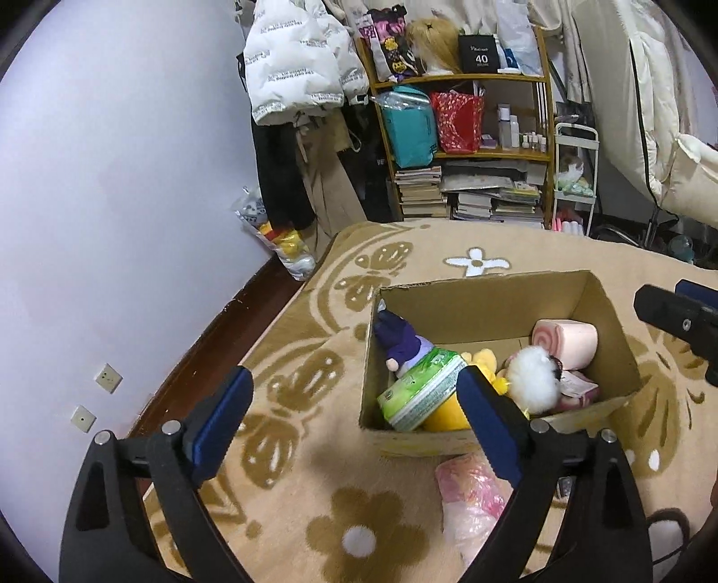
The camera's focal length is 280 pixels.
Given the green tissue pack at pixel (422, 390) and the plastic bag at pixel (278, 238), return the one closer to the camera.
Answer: green tissue pack
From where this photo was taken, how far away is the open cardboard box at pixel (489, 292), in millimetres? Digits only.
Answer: 255
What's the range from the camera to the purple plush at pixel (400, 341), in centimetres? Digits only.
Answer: 23.8
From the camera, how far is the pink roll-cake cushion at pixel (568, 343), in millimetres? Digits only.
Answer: 206
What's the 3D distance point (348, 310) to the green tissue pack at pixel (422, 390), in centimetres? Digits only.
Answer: 26.1
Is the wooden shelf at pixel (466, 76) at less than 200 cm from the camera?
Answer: Yes
